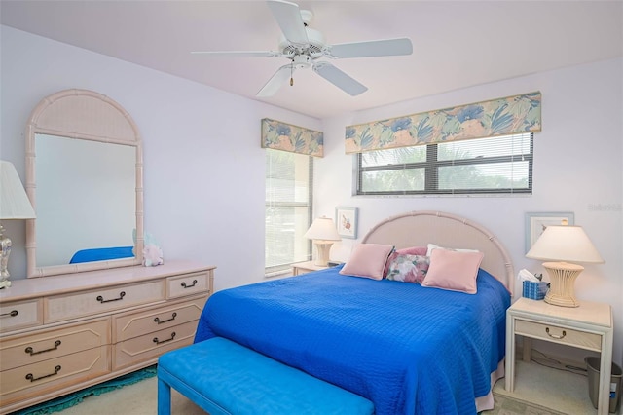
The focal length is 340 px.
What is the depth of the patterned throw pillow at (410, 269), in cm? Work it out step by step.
Endpoints: (387, 268), (428, 268)
Physical size ~ 36.4 cm
Apparent size = 428 - 387 = 41 px
Distance from the camera = focal length * physical size / apparent size = 340 * 36.4 / 41 = 301.9 cm
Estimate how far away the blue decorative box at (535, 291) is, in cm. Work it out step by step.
Endpoints: (521, 288), (548, 288)
Physical size ~ 21.2 cm
Apparent size = 548 - 521 = 27 px
Distance from the camera = focal length * physical size / apparent size = 340 * 21.2 / 27 = 267.0 cm
